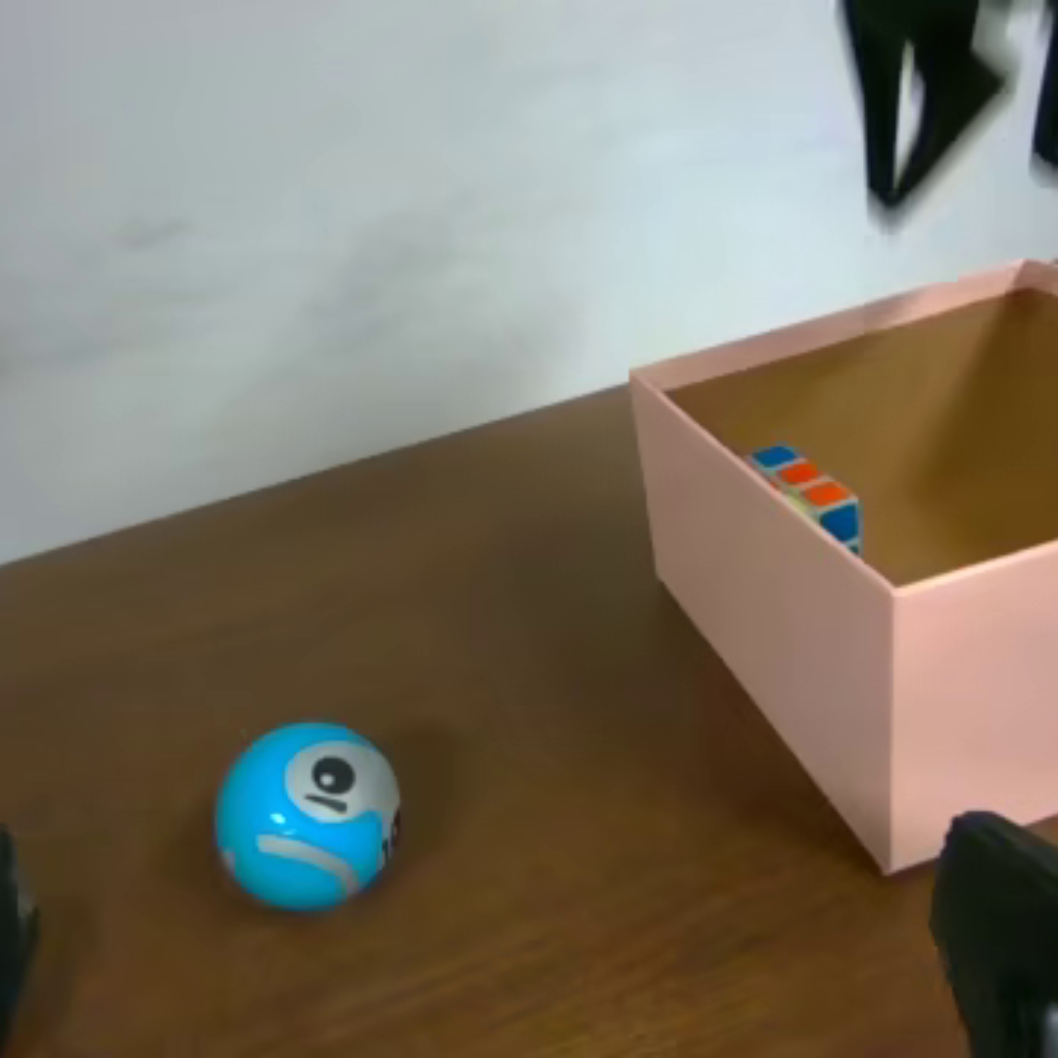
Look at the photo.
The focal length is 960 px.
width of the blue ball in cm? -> 6
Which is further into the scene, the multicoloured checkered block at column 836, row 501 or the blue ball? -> multicoloured checkered block
